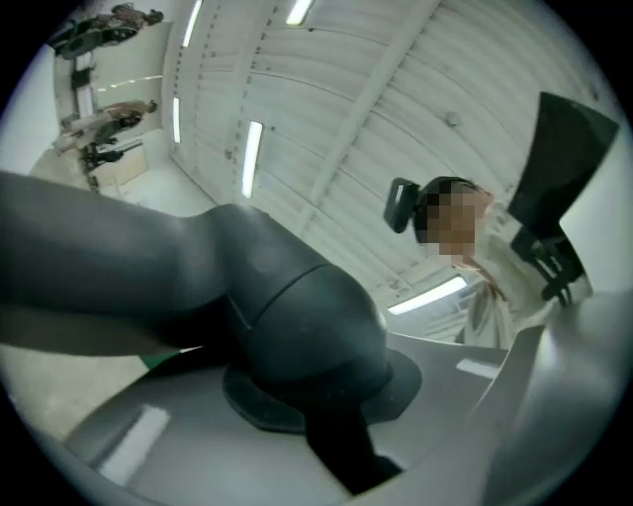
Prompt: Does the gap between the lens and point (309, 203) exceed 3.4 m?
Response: Nope

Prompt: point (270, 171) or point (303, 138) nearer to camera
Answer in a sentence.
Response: Point (303, 138) is closer.

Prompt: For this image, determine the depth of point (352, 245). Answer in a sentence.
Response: The camera is 2.14 m from point (352, 245).

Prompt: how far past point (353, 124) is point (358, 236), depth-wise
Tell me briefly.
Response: About 0.79 m.

